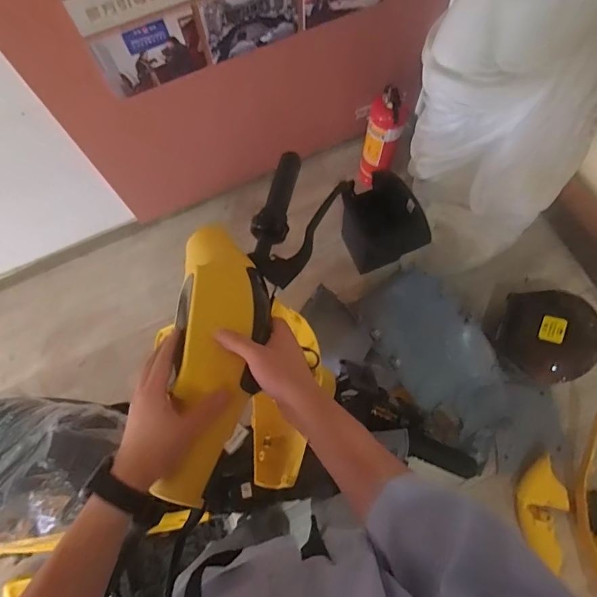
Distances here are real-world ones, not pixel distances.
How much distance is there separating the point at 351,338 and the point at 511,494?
2.401 feet

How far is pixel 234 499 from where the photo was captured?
1.154m

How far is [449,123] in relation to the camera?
1031mm

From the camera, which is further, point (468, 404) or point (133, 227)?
point (133, 227)

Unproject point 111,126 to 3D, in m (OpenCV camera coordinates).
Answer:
(-0.703, -0.645, 1.550)

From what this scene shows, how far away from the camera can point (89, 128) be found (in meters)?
1.515

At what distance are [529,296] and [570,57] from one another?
0.761m

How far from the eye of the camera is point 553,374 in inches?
53.54

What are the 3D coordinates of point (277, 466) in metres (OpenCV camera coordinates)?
(-0.035, 0.276, 0.679)

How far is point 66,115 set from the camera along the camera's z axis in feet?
4.748

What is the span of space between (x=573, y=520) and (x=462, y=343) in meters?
0.651

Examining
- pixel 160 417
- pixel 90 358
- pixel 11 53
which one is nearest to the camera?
pixel 160 417

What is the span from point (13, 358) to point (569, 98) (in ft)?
6.037

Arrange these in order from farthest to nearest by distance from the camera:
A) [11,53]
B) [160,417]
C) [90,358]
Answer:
1. [90,358]
2. [11,53]
3. [160,417]

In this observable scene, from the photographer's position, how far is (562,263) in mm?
1531

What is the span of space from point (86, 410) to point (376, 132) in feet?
4.003

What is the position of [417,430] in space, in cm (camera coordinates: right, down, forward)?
(35.7, 39.6, 123.9)

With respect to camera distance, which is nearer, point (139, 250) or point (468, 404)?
point (468, 404)

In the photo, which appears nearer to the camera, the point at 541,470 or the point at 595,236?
the point at 541,470

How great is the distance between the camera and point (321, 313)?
1.440 meters

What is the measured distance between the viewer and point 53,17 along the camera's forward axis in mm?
1253

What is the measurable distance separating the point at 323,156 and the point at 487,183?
2.569 ft

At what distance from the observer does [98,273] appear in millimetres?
1572
